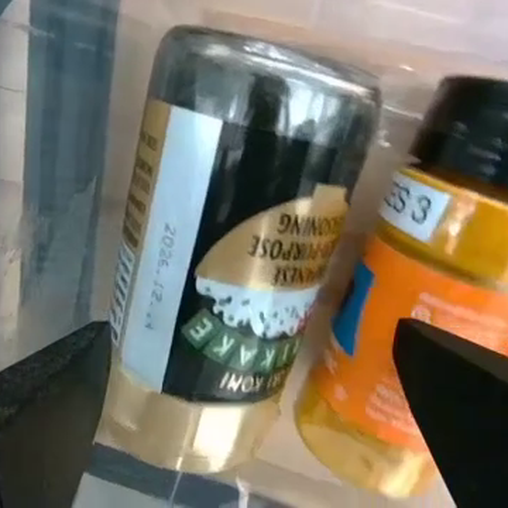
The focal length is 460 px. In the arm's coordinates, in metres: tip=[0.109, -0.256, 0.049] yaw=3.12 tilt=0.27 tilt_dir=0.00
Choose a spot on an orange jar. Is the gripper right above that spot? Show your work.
Orange jar: pixel (433, 282)
Going straight down, the gripper lands at: (257, 328)
Error right in the picture ≈ 0.042 m
Error up in the picture ≈ 0.012 m
Picture right, in the arm's axes = (cos(yaw), sin(yaw)) = (cos(3.12), sin(3.12)) = (-1.000, 0.022)
Picture up, in the arm's axes = (-sin(yaw), cos(yaw)) = (-0.022, -1.000)
Move = error right × picture right + error up × picture up = 0.042 × (-1.000, 0.022) + 0.012 × (-0.022, -1.000) = (-0.042, -0.011) m
Goal = tip + move = (0.109, -0.256) + (-0.042, -0.011) = (0.067, -0.267) m
Length of the move = √((-0.042)² + (-0.011)²) = 0.043 m
Lined up (within 0.02 m)? 0.043 ≥ 0.02, so no
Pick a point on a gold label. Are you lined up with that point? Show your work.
Gold label: pixel (222, 268)
Going straight down, the gripper lands at: (257, 328)
Error right in the picture ≈ -0.008 m
Error up in the picture ≈ 0.016 m
Picture right, in the arm's axes = (cos(yaw), sin(yaw)) = (cos(3.12), sin(3.12)) = (-1.000, 0.022)
Picture up, in the arm's axes = (-sin(yaw), cos(yaw)) = (-0.022, -1.000)
Move = error right × picture right + error up × picture up = -0.008 × (-1.000, 0.022) + 0.016 × (-0.022, -1.000) = (0.008, -0.016) m
Goal = tip + move = (0.109, -0.256) + (0.008, -0.016) = (0.117, -0.272) m
Length of the move = √(0.008² + (-0.016)²) = 0.018 m
Lined up (within 0.02 m)? 0.018 < 0.02, so yes
